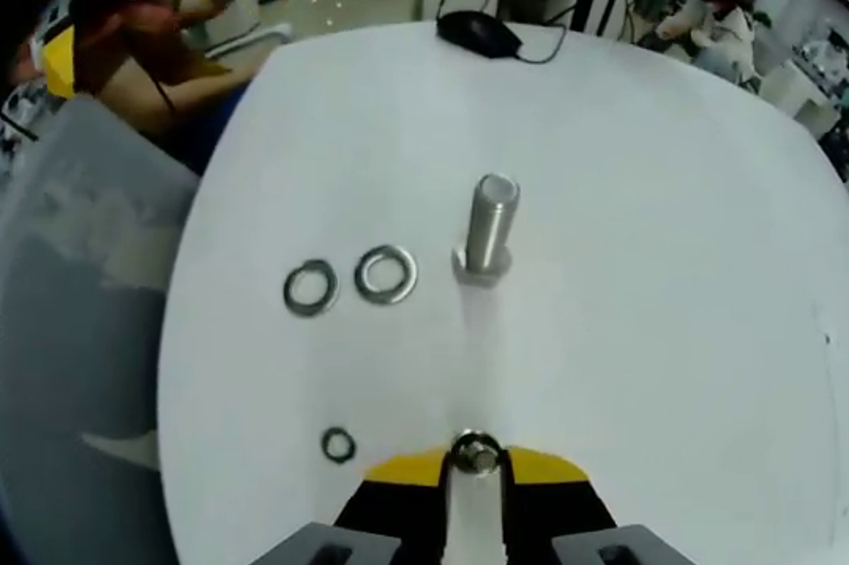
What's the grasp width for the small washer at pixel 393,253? Around 3.6 centimeters
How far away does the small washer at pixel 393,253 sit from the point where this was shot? Around 19.1 centimeters
